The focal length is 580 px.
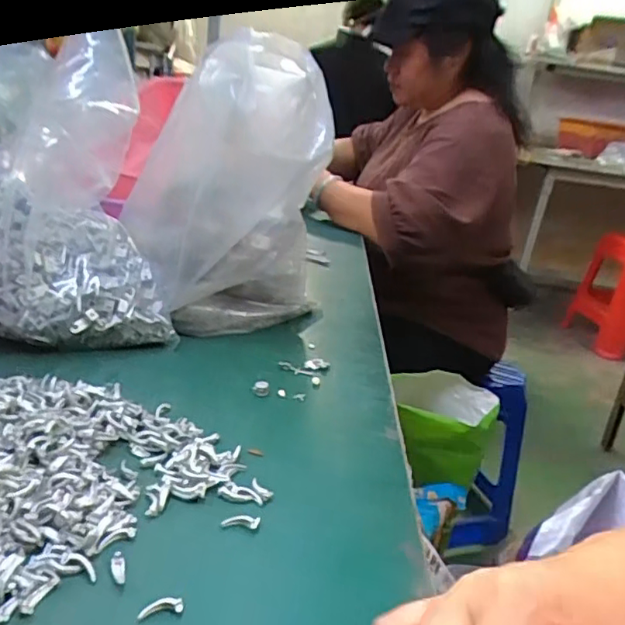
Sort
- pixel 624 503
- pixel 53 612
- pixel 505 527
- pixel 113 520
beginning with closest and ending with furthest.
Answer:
pixel 53 612
pixel 113 520
pixel 624 503
pixel 505 527

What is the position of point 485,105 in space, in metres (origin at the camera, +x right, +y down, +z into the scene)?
(0.269, -0.322, 0.904)

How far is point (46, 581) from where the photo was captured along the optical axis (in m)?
0.270

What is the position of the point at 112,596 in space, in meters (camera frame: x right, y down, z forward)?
(-0.094, 0.133, 0.272)

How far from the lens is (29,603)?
0.259 m

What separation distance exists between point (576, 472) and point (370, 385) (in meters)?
1.350

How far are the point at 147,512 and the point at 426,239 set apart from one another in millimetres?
711

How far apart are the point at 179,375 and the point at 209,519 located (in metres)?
0.165

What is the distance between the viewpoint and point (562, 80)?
170.1 centimetres

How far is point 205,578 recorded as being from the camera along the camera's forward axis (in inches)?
11.33

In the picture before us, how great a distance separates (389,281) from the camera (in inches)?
40.30

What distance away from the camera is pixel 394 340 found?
43.73 inches

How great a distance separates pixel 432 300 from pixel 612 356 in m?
1.417

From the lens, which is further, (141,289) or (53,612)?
(141,289)

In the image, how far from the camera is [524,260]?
2.044 metres

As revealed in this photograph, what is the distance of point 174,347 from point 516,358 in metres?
1.821

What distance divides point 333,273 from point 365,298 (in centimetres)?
8.5

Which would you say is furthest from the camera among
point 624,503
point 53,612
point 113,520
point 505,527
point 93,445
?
point 505,527

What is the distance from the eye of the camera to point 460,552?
1317 millimetres

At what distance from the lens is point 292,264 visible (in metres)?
0.563

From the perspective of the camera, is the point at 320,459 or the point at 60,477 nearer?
the point at 60,477

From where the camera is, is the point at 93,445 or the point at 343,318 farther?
the point at 343,318

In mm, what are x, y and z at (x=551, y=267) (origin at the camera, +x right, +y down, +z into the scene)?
(1030, -195, 2501)
